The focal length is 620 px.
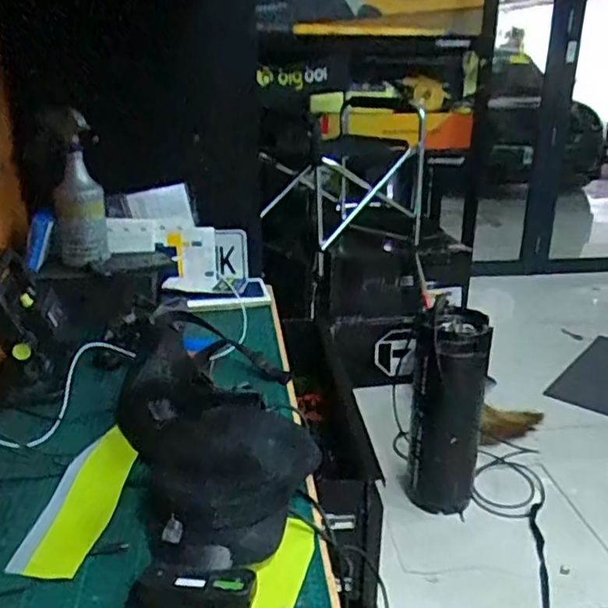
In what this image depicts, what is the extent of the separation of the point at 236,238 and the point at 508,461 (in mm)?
1366

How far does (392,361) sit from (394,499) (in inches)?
32.74

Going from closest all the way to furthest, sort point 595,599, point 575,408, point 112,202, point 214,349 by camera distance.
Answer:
point 214,349, point 112,202, point 595,599, point 575,408

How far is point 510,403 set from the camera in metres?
2.554

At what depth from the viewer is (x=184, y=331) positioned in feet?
3.513

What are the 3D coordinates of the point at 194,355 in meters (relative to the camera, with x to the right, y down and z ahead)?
(-0.188, 0.088, 1.070)

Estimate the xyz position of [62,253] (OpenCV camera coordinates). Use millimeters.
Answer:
(-481, -100, 1244)

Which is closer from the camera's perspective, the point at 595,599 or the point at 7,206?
the point at 7,206

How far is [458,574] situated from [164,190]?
131.2 cm

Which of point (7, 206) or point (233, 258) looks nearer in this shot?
point (7, 206)

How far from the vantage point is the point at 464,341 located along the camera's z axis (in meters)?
1.715

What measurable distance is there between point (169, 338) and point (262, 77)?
1827mm

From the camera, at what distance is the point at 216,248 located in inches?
54.48

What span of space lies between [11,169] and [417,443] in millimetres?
1329

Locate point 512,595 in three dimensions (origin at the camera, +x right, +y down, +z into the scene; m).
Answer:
(0.567, 0.794, 1.698)

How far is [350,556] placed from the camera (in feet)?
2.958

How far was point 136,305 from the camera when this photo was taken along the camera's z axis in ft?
3.627

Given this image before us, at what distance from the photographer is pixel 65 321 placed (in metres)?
1.011

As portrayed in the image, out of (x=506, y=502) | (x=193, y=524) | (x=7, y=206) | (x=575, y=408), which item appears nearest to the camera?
(x=193, y=524)

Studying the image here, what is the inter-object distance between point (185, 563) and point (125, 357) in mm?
492

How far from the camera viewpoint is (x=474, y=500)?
2.004m

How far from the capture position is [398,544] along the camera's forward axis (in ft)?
6.001

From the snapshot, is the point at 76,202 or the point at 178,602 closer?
the point at 178,602
